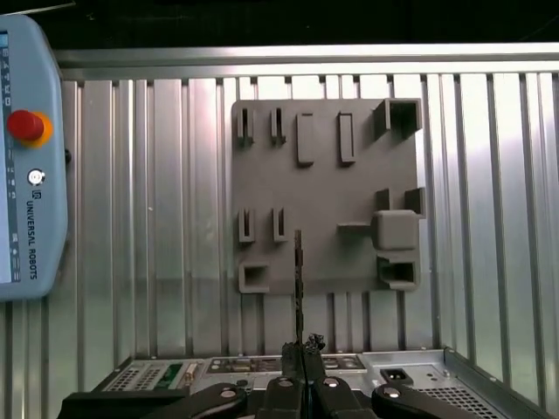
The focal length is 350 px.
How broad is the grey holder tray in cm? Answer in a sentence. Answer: The real-world width of the grey holder tray is close to 20cm.
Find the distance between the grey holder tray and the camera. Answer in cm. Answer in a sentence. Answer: Looking through the camera, the grey holder tray is about 39cm away.
